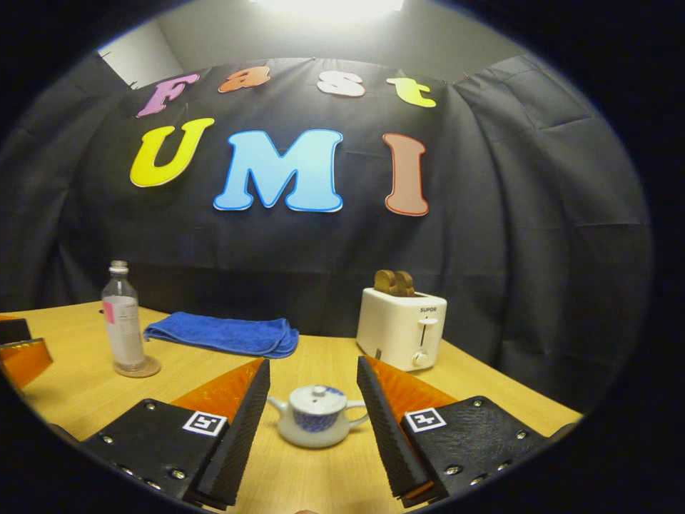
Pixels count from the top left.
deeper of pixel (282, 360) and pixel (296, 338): pixel (296, 338)
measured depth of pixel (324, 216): 23.3 in
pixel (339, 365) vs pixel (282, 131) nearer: pixel (339, 365)
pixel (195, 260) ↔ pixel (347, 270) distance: 16.6 in
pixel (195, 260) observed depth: 20.9 in
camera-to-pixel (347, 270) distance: 23.5 in
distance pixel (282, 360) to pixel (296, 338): 4.1 in
